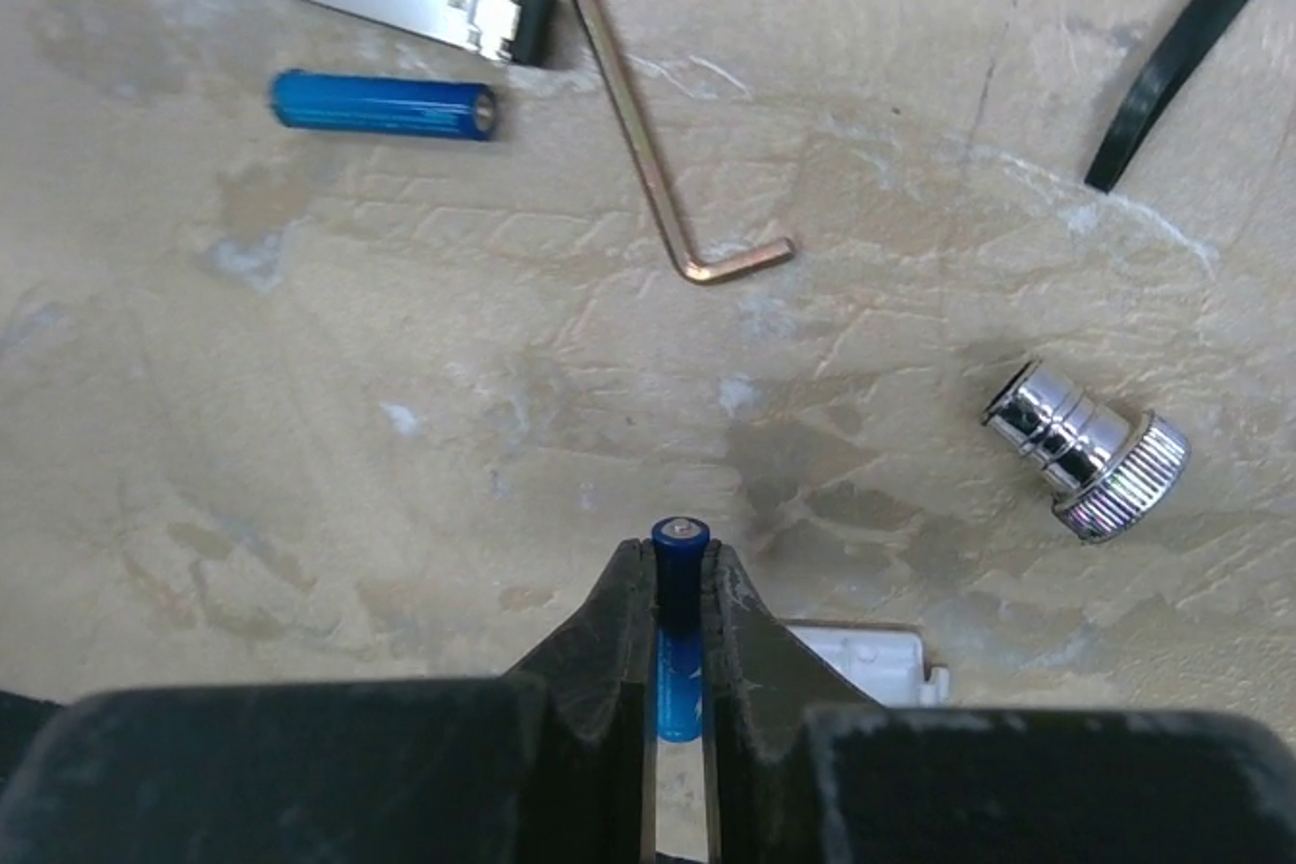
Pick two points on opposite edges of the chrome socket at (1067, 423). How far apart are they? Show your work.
Actual span ≈ 2.9 cm
Edge pixels: (1017, 373), (1152, 508)
Span in the image = √((1152 − 1017)² + (508 − 373)²) = 191 px
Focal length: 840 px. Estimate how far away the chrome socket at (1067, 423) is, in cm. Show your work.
Depth = focal length × actual span / span in the image = 840 × 2.9 / 191 = 12.8 cm
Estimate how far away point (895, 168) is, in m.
0.14
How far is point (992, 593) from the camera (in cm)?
16.5
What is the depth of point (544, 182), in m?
0.16
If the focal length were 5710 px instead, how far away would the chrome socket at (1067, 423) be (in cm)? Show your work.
Depth = focal length × actual span / span in the image = 5710 × 2.9 / 191 = 86.7 cm
